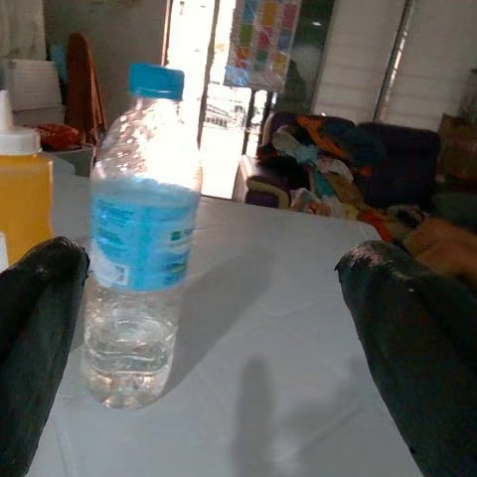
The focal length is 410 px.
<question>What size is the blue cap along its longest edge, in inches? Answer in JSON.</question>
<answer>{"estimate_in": 1.2}</answer>
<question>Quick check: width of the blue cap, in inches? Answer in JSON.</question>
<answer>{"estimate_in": 0.7}</answer>
